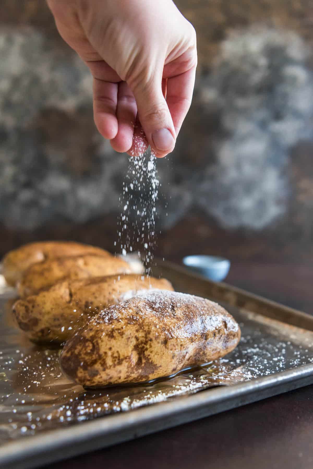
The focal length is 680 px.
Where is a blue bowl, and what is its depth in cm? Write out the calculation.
Pixel: (208, 266)
Endpoints: (182, 259), (228, 271)
Size in the image = √((228 − 182)² + (271 − 259)²) = 48 px
Physical size ≈ 5.4 cm
Distance from the camera = focal length × physical size / size in the image = 680 × 5.4 / 48 = 76.5 cm
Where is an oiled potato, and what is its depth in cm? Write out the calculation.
Pixel: (149, 339)
Endpoints: (60, 360), (233, 320)
Size in the image = √((233 − 60)² + (360 − 320)²) = 178 px
Physical size ≈ 12.5 cm
Distance from the camera = focal length × physical size / size in the image = 680 × 12.5 / 178 = 47.8 cm
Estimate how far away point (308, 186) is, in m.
1.122
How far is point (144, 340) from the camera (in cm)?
47.5
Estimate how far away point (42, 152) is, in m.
1.046
